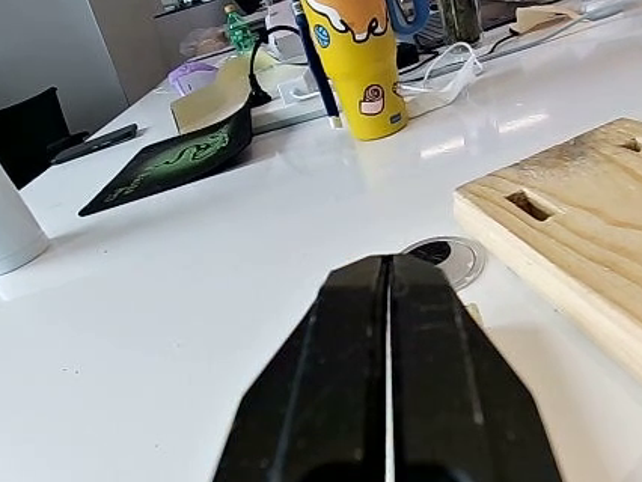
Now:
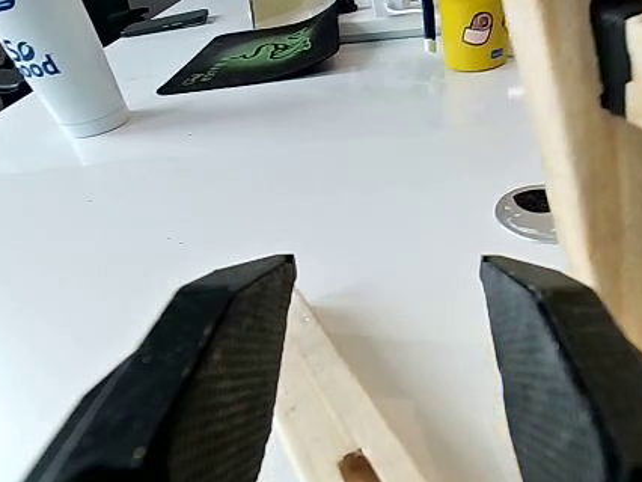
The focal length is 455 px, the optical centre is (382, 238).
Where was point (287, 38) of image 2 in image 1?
[209, 138]
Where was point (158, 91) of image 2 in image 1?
[80, 212]
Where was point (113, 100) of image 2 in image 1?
[30, 231]
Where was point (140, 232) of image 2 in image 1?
[45, 365]
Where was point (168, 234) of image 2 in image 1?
[72, 361]
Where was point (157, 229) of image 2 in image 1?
[62, 358]
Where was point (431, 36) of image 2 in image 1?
[334, 114]
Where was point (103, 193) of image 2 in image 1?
[13, 330]
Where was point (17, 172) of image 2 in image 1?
out of view
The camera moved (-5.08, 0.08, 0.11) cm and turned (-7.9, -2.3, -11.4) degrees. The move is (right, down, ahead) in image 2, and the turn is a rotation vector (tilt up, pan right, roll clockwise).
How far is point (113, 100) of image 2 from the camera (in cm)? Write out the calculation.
In image 1: (30, 231)
Lens distortion: small
Without the rotation = (30, 231) rotated by (7.9, 2.3, 11.4) degrees = (65, 102)
Shift in x = 65 - 113 = -48 px
Pixels from centre = 65 - 382 = -317 px
Depth = (focal length × move right - pixels from centre × move ahead) / shift = (455 × (-5.08) - (-317) × 0.11) / (-48) = (-2311.4 - (-34.87)) / (-48) = -2276.53 / (-48) = 47.4 cm
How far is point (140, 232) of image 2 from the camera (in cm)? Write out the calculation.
In image 1: (45, 365)
Lens distortion: small
Without the rotation = (45, 365) rotated by (7.9, 2.3, 11.4) degrees = (67, 234)
Shift in x = 67 - 140 = -73 px
Pixels from centre = 67 - 382 = -315 px
Depth = (focal length × move right - pixels from centre × move ahead) / shift = (455 × (-5.08) - (-315) × 0.11) / (-73) = (-2311.4 - (-34.65)) / (-73) = -2276.75 / (-73) = 31.2 cm
